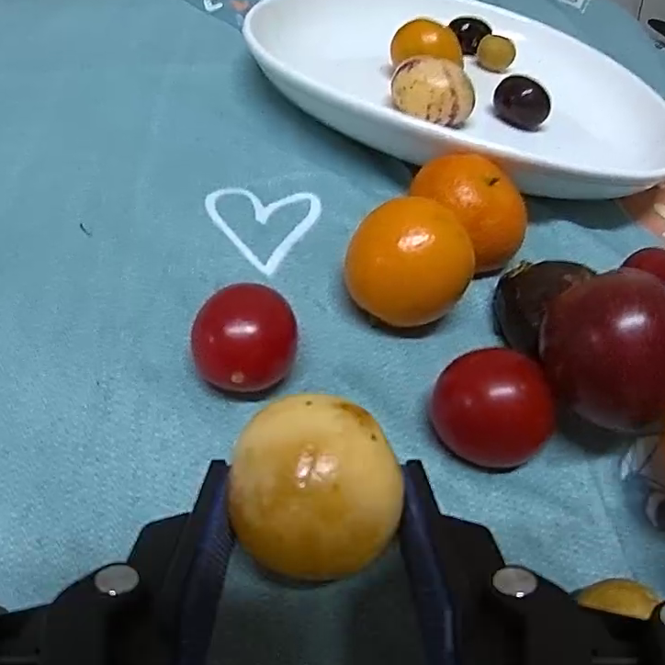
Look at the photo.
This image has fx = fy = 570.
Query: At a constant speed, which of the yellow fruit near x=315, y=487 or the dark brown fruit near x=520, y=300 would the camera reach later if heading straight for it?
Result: the dark brown fruit
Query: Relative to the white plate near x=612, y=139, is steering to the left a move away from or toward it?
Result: away from
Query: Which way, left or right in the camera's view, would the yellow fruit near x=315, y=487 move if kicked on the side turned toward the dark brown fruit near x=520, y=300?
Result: left
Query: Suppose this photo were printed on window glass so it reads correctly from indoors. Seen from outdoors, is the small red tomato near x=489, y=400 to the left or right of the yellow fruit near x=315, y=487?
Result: left
